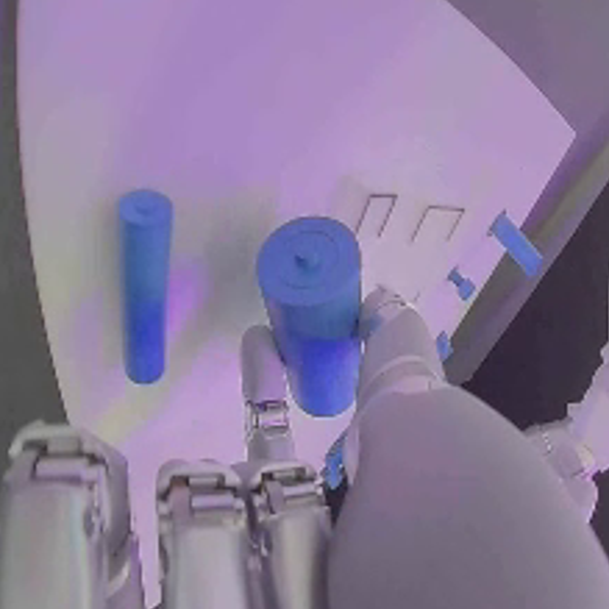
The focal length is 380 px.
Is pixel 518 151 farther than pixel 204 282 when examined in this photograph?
Yes

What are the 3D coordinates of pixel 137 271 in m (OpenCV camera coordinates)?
(-0.043, -0.008, 0.093)

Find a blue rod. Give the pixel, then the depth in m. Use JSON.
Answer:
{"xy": [145, 279], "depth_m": 0.095}

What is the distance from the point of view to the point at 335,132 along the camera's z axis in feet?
0.436

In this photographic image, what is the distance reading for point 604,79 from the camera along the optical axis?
254mm

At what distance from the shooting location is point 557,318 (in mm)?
684

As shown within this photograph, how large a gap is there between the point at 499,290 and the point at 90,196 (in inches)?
19.11

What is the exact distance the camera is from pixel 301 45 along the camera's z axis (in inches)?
4.16

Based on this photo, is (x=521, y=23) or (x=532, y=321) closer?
(x=521, y=23)

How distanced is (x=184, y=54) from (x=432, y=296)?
232mm

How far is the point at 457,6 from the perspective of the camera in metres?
0.128

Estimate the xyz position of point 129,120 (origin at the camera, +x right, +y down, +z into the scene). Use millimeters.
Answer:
(-44, -38, 88)

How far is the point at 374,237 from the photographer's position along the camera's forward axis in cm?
18.1

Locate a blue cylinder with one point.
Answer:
(312, 307)

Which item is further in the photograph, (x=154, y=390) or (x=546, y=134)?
(x=546, y=134)

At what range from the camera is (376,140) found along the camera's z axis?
0.148m

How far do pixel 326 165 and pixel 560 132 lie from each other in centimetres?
24.3

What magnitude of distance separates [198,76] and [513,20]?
0.148 metres

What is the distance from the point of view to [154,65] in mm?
85
